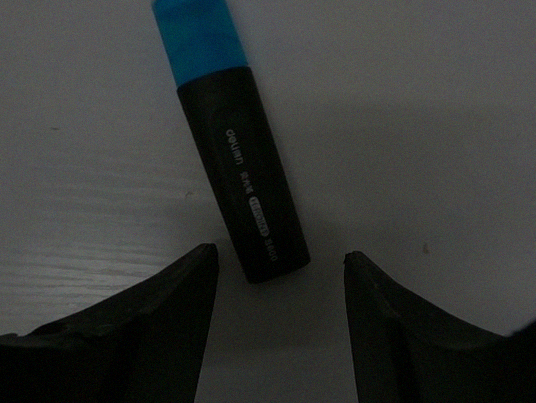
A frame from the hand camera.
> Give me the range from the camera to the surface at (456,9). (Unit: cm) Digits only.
16.4
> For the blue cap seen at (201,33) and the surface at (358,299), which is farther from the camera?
blue cap seen at (201,33)
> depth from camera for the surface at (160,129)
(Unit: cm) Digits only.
15.7
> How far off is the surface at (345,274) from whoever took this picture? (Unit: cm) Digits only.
13.7
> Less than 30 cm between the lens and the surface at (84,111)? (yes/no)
Yes
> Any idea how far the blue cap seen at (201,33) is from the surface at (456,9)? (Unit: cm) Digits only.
10.3
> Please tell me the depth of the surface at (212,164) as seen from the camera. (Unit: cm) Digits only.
14.4
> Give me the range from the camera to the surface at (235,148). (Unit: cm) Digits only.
14.3
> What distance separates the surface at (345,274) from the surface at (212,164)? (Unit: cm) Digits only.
5.8
